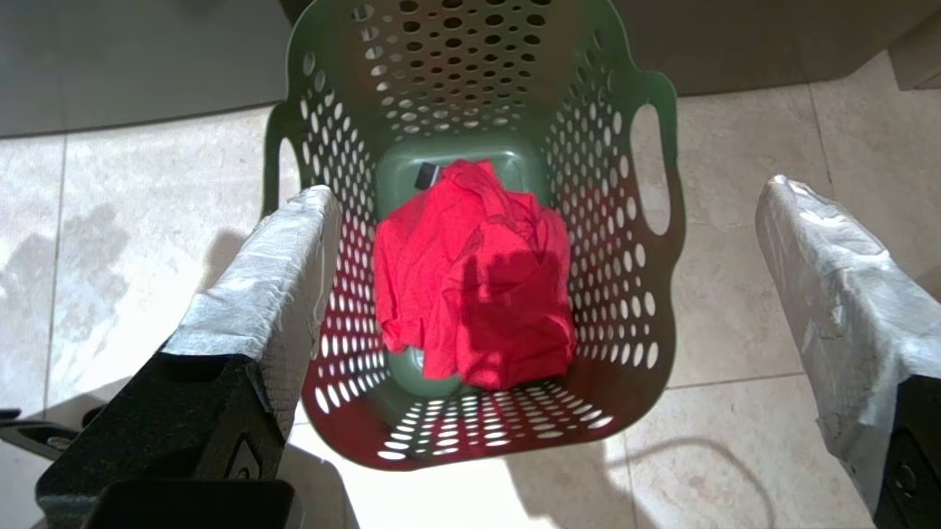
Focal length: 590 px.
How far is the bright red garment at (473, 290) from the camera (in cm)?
67.5
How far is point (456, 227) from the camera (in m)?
0.65
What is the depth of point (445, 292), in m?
0.63
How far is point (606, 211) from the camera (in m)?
0.53
